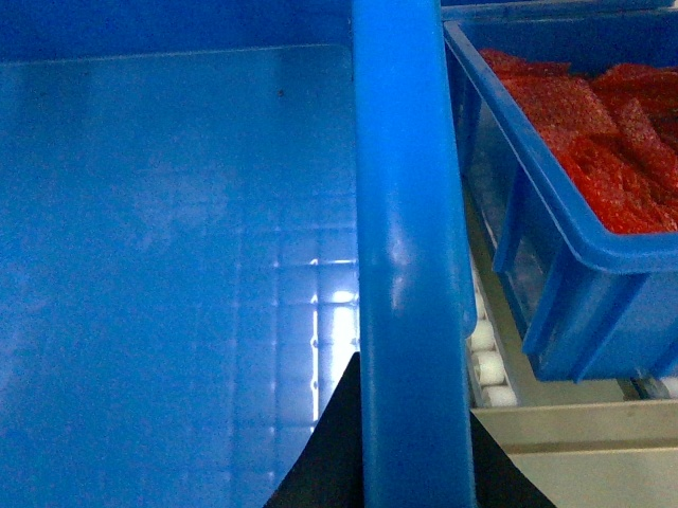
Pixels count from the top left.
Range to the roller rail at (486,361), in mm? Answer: Approx. 358 mm.
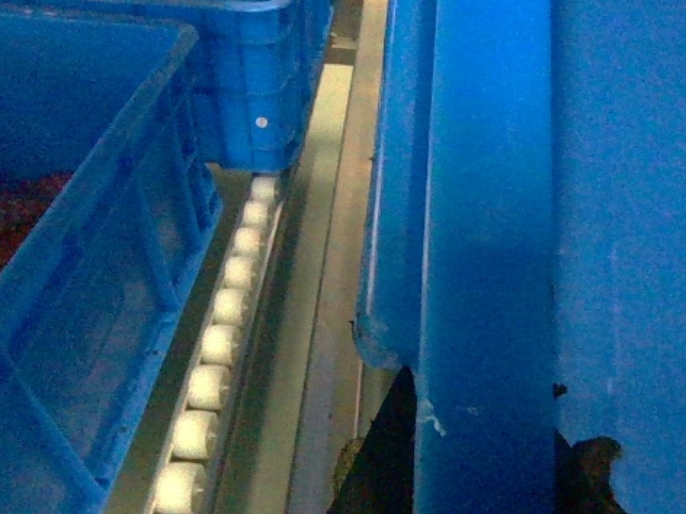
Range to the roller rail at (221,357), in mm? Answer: Approx. 436 mm.
